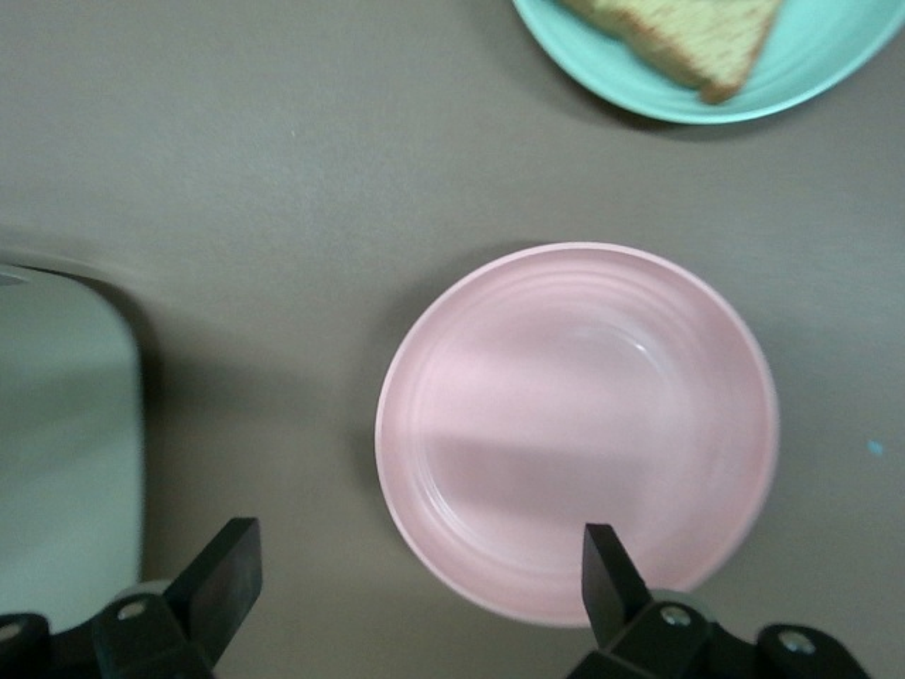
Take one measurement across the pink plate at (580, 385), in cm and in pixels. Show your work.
Physical span: about 20.3 cm
Opposite edges: (384, 495), (766, 365)
Apparent span = sqrt((766 - 384)^2 + (495 - 365)^2) = 404 px
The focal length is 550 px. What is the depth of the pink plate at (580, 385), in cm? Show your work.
Distance = focal length * physical span / apparent span = 550 * 20.3 / 404 = 27.6 cm
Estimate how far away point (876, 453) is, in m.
0.30
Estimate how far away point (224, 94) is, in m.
0.27
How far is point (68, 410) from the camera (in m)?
0.22
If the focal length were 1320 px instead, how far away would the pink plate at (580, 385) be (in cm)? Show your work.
Distance = focal length * physical span / apparent span = 1320 * 20.3 / 404 = 66.3 cm
